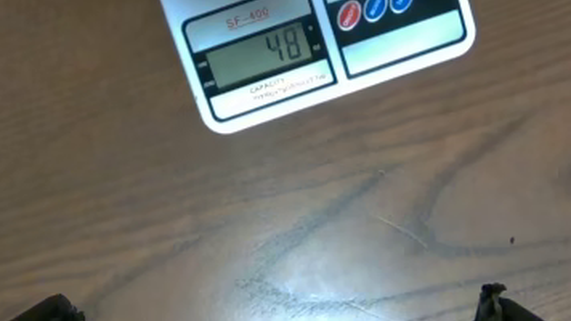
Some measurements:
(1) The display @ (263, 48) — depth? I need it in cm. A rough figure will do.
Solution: 27 centimeters
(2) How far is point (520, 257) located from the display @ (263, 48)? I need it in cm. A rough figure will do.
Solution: 18 centimeters
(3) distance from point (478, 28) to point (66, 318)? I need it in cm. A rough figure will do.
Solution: 26 centimeters
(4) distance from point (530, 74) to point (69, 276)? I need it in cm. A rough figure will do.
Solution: 28 centimeters
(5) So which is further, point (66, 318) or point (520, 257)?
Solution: Point (520, 257)
